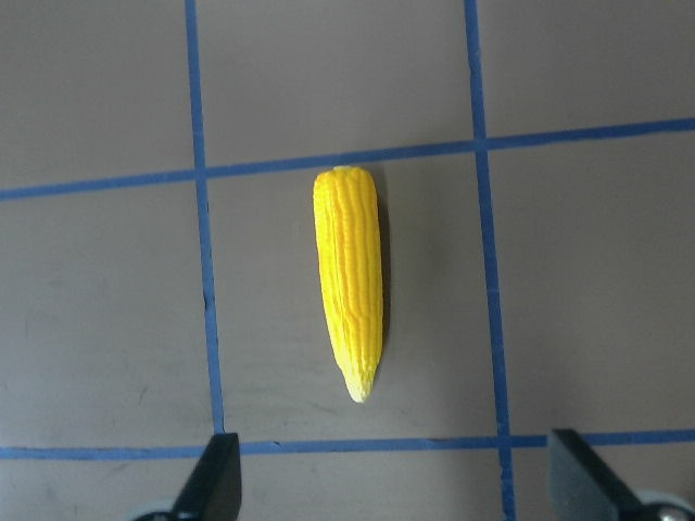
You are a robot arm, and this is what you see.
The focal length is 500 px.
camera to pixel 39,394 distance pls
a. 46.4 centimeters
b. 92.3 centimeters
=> a
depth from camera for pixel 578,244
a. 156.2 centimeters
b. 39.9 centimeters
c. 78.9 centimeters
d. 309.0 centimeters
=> b
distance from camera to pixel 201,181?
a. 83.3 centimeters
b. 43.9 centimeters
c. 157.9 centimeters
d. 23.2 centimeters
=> b
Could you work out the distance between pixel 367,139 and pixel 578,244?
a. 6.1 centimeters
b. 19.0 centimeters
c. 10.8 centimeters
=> b
